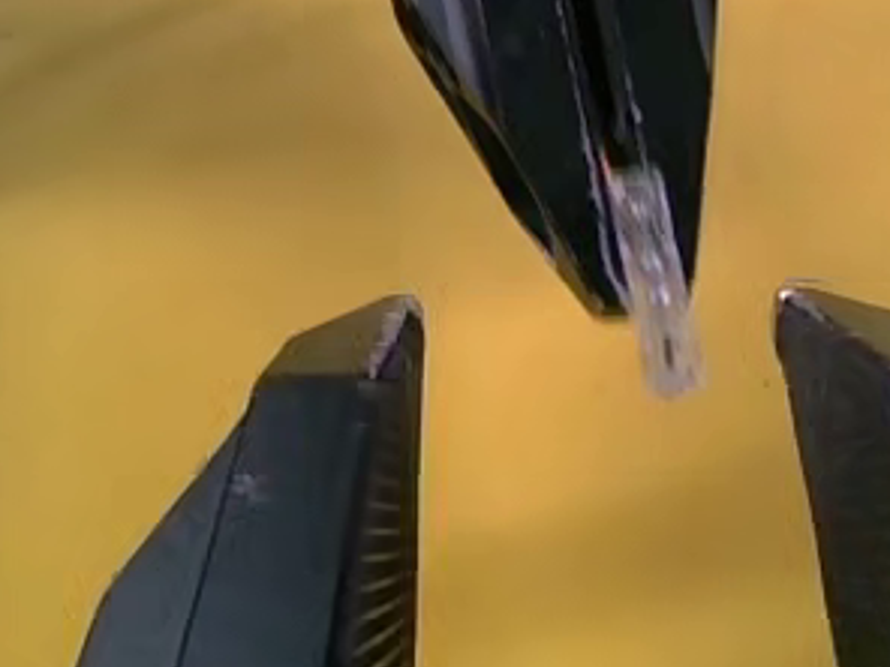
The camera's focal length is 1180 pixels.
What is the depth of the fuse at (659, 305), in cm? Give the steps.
Real size ≈ 1.9 cm
Endpoints: (636, 167), (674, 395)
Apparent size = sqrt((674 - 636)^2 + (395 - 167)^2) = 231 px
Depth = focal length * real size / apparent size = 1180 * 1.9 / 231 = 9.7 cm
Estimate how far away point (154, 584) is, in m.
0.07
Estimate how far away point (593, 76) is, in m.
0.10
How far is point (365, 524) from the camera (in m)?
0.07
